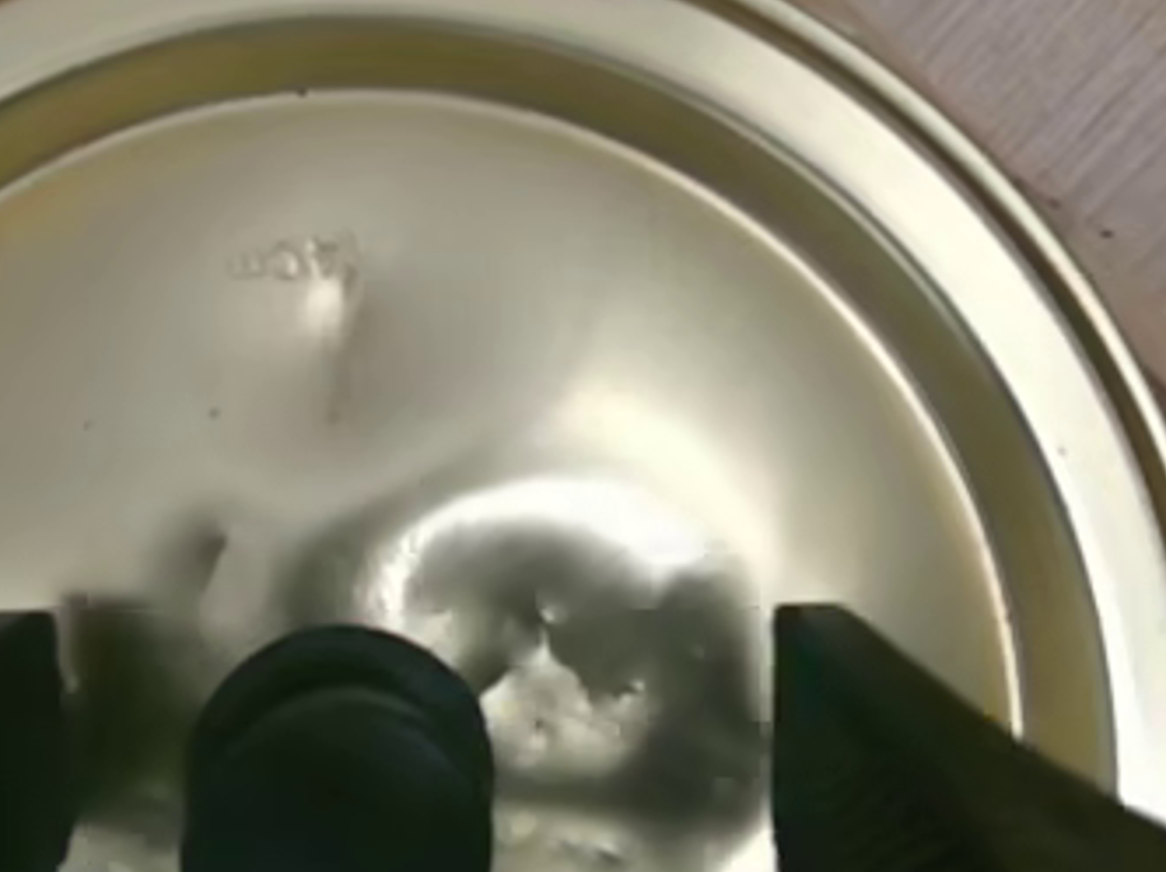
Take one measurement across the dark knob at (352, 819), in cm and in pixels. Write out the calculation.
Real size ≈ 2.3 cm
Endpoints: (187, 819), (491, 819)
Apparent size = 491 - 187 = 304 px
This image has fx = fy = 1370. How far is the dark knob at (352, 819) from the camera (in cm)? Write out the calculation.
Distance = focal length · real size / apparent size = 1370 · 2.3 / 304 = 10.4 cm
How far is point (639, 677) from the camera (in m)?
0.130
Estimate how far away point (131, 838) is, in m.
0.125
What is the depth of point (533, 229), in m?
0.137
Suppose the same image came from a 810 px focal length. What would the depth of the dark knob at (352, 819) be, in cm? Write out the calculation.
Distance = focal length · real size / apparent size = 810 · 2.3 / 304 = 6.1 cm
